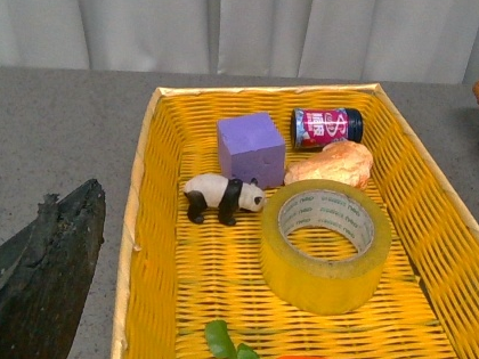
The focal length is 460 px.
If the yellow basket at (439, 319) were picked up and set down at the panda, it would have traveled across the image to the left.
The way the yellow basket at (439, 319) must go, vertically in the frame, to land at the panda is up.
